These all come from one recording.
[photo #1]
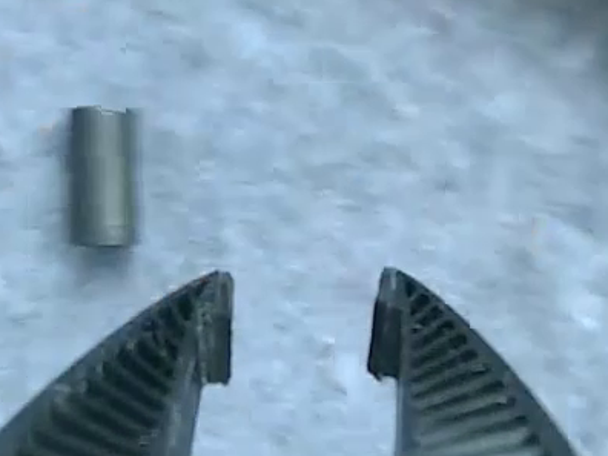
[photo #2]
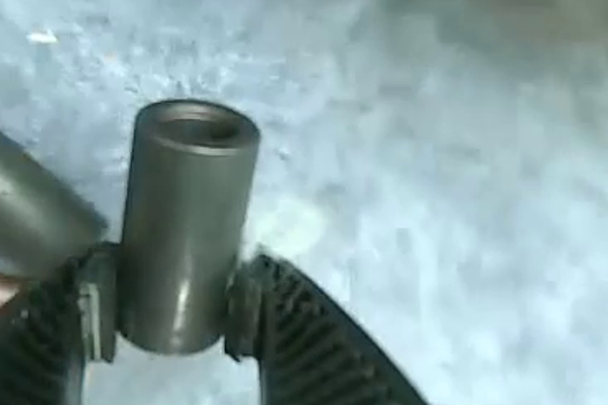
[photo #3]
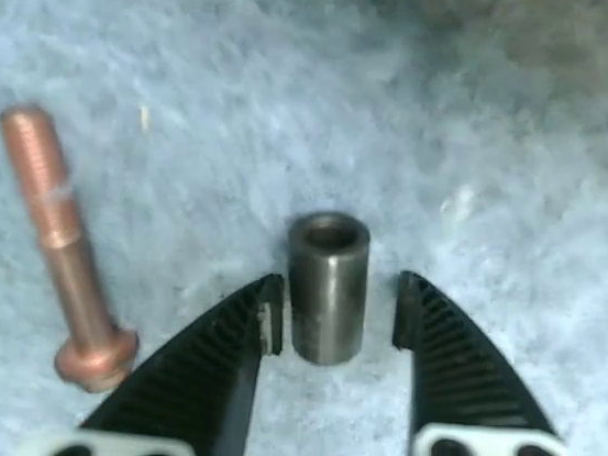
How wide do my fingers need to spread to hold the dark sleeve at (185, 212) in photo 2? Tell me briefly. About 1.8 cm.
